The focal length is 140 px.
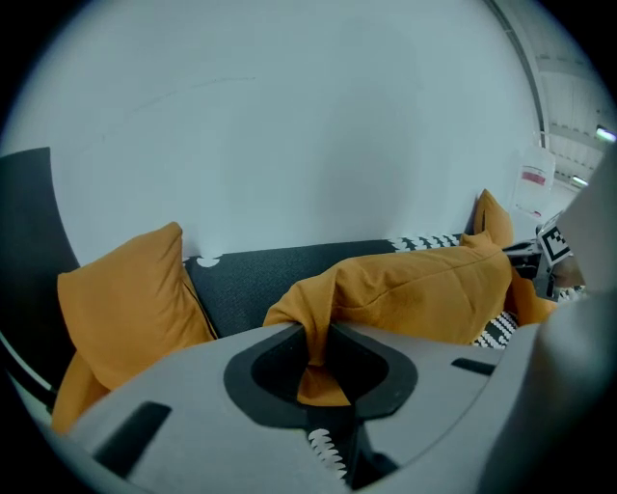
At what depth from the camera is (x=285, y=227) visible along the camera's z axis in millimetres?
234

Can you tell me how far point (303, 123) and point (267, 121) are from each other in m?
0.050

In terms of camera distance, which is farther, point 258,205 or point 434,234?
point 434,234

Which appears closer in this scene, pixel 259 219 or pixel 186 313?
pixel 186 313

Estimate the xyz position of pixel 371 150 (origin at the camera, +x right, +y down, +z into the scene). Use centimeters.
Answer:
(10.2, -16.6, 20.7)

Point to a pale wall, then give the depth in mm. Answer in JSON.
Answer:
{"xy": [288, 124], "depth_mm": 167}

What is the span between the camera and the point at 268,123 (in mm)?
160

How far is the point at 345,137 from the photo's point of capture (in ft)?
0.627

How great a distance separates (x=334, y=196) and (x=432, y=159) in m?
0.258

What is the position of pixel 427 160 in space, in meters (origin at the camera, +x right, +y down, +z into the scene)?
(0.252, -0.191, 0.236)

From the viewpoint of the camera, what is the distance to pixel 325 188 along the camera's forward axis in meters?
0.221

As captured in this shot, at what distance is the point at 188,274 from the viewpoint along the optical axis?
0.179 m

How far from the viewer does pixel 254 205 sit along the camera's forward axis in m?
0.207

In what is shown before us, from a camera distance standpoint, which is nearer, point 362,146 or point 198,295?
point 198,295

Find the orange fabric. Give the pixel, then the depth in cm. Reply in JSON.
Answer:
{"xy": [314, 352], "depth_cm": 9.3}

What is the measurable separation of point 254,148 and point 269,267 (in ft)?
0.571

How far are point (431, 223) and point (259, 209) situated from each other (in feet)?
1.328

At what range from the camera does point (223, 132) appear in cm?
15.0

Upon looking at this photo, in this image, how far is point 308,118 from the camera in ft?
0.550
